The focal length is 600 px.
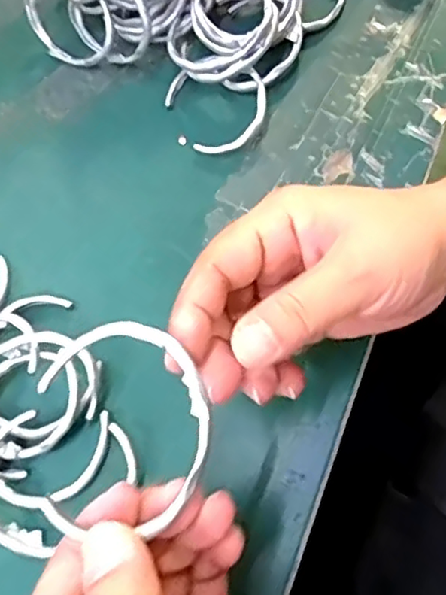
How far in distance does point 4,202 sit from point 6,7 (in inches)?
5.68

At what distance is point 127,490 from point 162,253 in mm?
134

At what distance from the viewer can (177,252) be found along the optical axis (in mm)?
330

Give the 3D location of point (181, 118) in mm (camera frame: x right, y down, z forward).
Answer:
(-25, -105, 349)

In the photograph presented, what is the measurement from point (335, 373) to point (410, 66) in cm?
18.2

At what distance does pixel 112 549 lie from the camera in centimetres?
21.6

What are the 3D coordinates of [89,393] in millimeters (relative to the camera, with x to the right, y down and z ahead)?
(-58, 40, 308)

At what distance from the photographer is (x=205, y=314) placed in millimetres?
233

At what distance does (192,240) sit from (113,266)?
1.73 inches

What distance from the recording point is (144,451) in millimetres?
312

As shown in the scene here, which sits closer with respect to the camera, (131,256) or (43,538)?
(43,538)

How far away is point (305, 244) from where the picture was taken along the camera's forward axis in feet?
0.773

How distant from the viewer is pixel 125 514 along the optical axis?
0.225 meters

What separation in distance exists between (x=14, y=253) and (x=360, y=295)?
20.5 cm

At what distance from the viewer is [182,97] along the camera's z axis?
35.3cm

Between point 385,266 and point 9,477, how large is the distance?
0.648 ft

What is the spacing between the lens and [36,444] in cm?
31.1

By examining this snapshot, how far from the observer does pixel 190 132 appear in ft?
1.132

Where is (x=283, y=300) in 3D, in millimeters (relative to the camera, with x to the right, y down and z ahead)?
(22, 0, 224)
